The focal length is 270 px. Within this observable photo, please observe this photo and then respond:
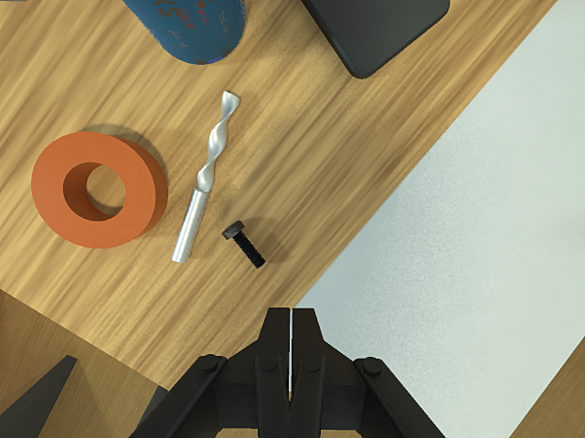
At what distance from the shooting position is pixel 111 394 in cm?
109.5

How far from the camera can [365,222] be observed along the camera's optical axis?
0.596 feet

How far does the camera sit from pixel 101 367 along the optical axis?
1.072 meters

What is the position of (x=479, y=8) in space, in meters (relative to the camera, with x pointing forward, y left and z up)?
(0.165, -0.113, 0.128)

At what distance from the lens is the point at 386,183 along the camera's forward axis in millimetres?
179

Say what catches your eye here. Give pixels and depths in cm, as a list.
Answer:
- bolt (243, 243): 16.7 cm

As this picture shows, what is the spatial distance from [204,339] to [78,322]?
81mm

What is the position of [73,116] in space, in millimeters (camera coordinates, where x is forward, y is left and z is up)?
(157, 126, 59)

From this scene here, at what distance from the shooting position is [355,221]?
0.181m

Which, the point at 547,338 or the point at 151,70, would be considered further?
the point at 547,338

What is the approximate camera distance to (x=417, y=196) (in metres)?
0.183

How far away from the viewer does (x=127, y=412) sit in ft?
3.654

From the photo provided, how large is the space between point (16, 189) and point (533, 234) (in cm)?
33.8

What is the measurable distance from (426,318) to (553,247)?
105 millimetres

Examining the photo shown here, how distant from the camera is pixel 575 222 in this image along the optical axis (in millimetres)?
195

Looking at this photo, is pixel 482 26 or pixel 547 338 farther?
pixel 547 338

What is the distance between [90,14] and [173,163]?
8.9cm
